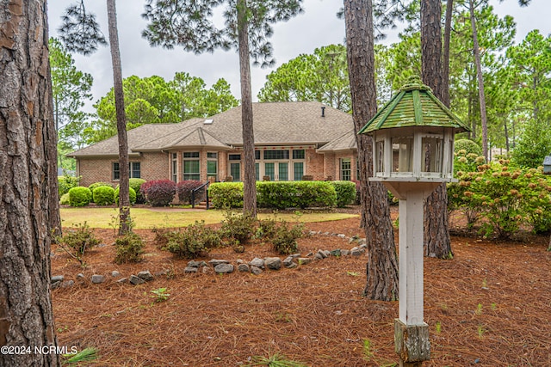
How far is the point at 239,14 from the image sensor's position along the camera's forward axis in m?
7.36

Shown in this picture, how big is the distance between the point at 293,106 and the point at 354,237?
16109mm

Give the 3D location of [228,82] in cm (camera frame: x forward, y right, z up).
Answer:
(3722, -543, 1176)

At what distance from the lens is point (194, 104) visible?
35406mm

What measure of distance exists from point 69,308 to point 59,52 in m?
27.1

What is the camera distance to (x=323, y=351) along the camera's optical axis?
97.1 inches

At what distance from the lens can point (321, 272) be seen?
4.59 meters

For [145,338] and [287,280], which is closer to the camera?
[145,338]

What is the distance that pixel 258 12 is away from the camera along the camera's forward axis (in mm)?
8039

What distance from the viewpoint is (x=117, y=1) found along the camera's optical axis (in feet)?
25.9

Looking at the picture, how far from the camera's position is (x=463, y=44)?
1842 cm

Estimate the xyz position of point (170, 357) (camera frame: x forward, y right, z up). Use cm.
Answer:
(241, -78, -130)

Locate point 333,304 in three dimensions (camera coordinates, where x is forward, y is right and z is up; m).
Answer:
(3.35, 0.61, -1.27)

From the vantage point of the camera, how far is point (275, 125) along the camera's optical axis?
19703 mm

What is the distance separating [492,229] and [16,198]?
759 centimetres

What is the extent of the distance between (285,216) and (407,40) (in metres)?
12.1

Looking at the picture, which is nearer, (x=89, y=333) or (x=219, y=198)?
(x=89, y=333)

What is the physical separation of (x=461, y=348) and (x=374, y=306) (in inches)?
33.7

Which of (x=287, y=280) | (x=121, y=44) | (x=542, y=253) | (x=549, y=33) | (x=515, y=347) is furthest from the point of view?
(x=549, y=33)

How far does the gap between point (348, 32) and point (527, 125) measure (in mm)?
14220

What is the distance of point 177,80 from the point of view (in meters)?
36.0

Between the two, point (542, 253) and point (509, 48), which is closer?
point (542, 253)

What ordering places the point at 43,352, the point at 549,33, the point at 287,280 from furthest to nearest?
the point at 549,33
the point at 287,280
the point at 43,352
